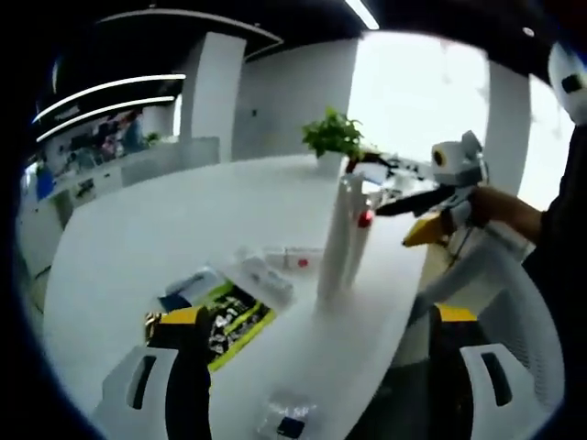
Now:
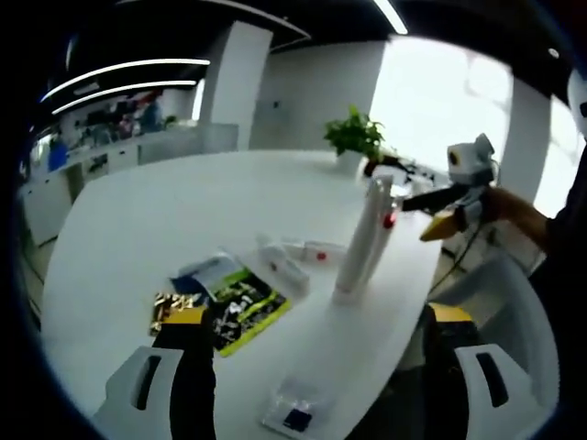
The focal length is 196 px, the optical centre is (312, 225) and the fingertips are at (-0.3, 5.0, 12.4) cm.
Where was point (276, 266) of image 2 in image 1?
[258, 277]
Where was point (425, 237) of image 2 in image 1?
[408, 242]
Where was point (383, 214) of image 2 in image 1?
[357, 212]
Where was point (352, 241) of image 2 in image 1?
[327, 244]
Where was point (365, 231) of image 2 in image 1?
[339, 232]
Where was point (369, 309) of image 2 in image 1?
[353, 313]
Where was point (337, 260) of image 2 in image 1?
[317, 265]
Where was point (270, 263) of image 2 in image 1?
[252, 274]
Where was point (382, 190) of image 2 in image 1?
[349, 189]
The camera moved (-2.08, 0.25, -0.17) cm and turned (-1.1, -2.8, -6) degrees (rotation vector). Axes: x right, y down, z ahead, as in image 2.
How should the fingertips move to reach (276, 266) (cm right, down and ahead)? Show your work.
In image 1: (258, 277)
Lens distortion: too large to triangulate
Depth ≈ 29.2 cm
Right of the camera ≈ -5.5 cm
Down from the camera ≈ 6.3 cm
From the fingertips = (right, down, depth) - fingertips = (-5.5, 6.3, 29.2) - (-0.3, 5.0, 12.4) = (-5.2, 1.3, 16.8) cm
Would the fingertips close on that exact spot? no
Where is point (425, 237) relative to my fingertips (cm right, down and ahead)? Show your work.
In image 1: (408, 242)
Lens distortion: too large to triangulate
Depth ≈ 17.8 cm
Right of the camera ≈ 11.7 cm
Down from the camera ≈ 1.3 cm
From the fingertips = (right, down, depth) - fingertips = (11.7, 1.3, 17.8) - (-0.3, 5.0, 12.4) = (12.0, -3.7, 5.4) cm
Would the fingertips close on that exact spot? no
